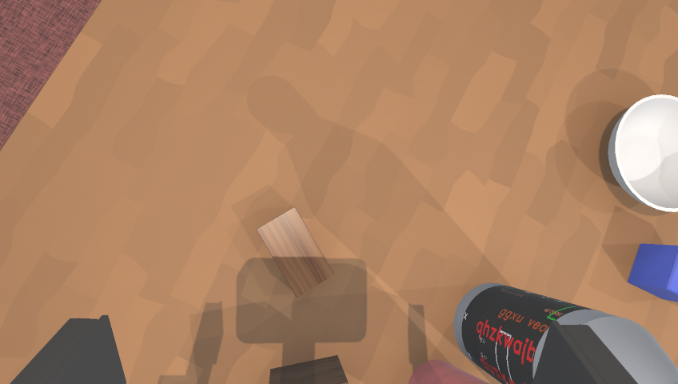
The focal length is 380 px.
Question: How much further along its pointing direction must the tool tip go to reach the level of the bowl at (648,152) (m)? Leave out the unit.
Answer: 0.264

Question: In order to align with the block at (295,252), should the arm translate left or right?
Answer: left

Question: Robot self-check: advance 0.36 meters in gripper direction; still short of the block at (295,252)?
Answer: no

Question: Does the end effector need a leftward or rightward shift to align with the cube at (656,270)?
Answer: right

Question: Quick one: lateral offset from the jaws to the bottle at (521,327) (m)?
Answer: right: 0.116

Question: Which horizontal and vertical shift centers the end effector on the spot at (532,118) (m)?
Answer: right: 0.178, up: 0.001

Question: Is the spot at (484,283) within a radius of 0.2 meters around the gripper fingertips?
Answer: no

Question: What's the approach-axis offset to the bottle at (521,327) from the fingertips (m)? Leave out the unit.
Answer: 0.111

